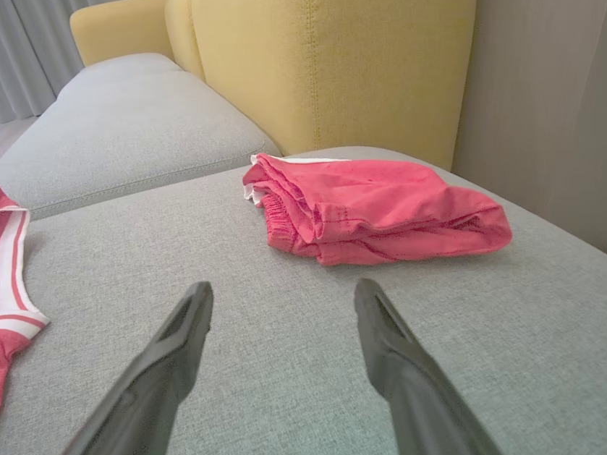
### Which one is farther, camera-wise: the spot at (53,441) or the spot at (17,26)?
spot at (17,26)

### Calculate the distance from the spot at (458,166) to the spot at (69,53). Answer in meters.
3.455

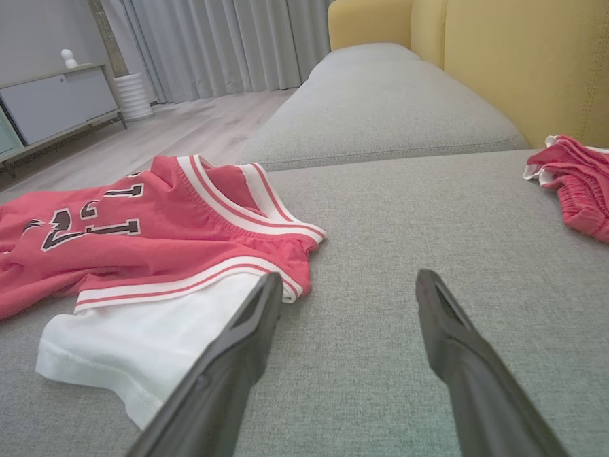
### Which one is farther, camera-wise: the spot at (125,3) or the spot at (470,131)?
spot at (125,3)

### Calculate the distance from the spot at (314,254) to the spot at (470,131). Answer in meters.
0.457

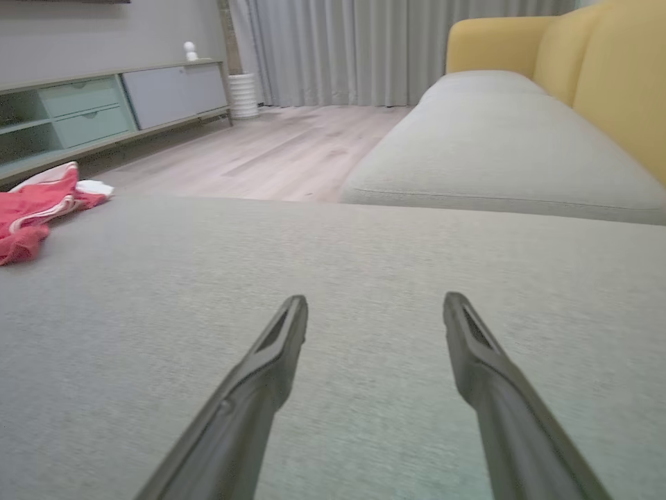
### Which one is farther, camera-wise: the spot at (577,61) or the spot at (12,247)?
spot at (577,61)

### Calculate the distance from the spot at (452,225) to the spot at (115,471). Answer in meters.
0.315

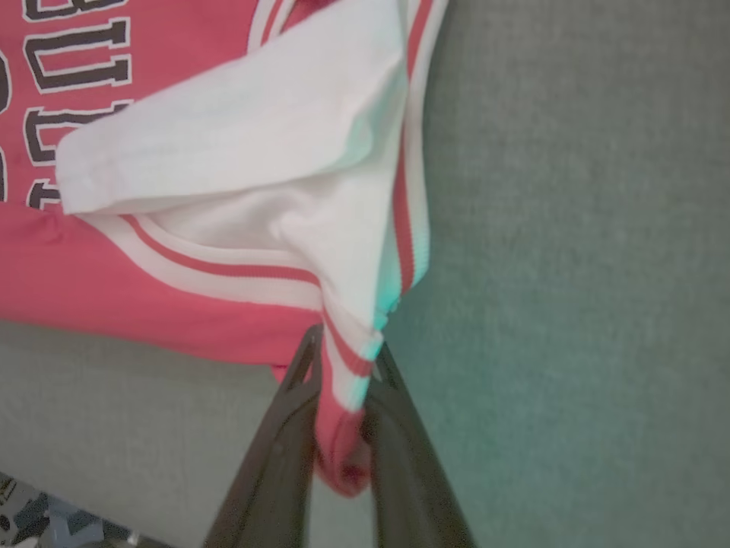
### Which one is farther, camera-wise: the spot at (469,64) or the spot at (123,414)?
spot at (123,414)

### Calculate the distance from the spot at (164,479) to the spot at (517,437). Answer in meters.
0.155

